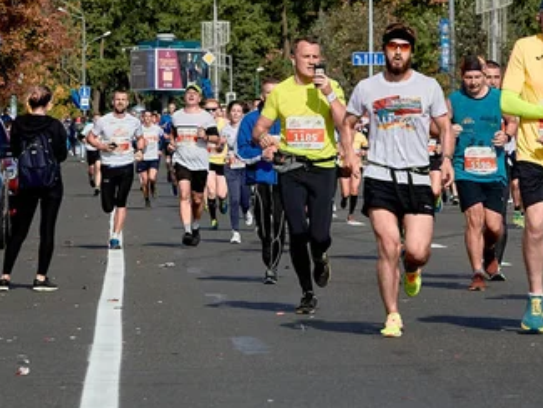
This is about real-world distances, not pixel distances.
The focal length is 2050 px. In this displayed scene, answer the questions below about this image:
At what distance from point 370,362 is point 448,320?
2400mm

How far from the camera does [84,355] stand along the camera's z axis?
1092 centimetres

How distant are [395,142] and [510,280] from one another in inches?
197

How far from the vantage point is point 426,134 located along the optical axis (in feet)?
38.6

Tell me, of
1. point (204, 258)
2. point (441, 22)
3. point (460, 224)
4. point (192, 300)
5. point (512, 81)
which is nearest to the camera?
point (512, 81)

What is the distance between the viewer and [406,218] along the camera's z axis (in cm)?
1171

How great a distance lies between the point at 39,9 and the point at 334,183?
3266 centimetres

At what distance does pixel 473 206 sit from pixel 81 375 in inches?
260

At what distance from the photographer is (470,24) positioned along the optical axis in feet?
248

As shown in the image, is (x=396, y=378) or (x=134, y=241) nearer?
(x=396, y=378)

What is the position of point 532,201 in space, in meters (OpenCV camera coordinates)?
(1.47, -0.01, 11.52)

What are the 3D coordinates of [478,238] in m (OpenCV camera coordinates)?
(1.60, 0.26, 15.77)

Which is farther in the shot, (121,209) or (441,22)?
(441,22)

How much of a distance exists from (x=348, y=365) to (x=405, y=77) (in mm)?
2251

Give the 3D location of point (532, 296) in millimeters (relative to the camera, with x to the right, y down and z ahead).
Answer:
(1467, 522, 11501)

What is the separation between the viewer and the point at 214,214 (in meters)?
27.5

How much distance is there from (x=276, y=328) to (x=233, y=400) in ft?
11.5

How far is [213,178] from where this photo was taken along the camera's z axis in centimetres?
2820

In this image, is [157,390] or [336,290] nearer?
[157,390]

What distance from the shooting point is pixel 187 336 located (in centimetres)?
1188

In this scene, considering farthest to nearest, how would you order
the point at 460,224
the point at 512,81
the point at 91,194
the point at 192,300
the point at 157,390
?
the point at 91,194
the point at 460,224
the point at 192,300
the point at 512,81
the point at 157,390

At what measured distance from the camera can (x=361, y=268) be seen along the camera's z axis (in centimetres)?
1815

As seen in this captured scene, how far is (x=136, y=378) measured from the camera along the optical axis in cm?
973
